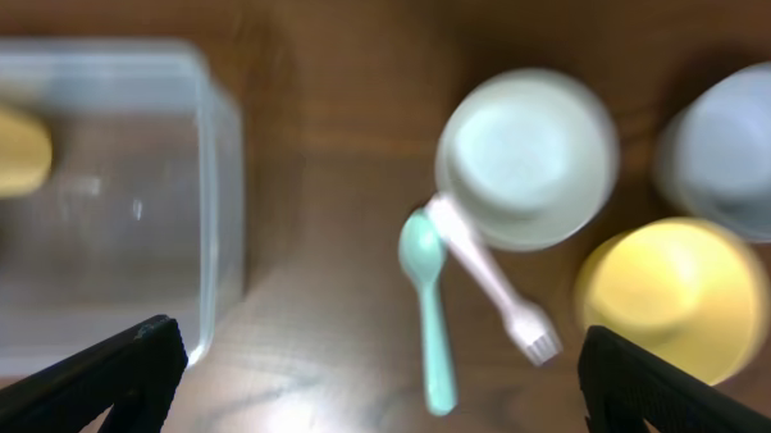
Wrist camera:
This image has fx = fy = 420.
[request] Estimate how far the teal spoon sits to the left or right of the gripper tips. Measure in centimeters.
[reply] right: 3.6 cm
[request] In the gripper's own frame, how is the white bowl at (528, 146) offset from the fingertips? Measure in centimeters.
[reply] right: 12.1 cm / down: 2.6 cm / forward: 25.0 cm
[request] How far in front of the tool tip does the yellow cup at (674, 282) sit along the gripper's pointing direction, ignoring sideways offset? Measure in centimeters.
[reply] approximately 20.2 cm
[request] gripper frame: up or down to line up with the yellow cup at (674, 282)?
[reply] down
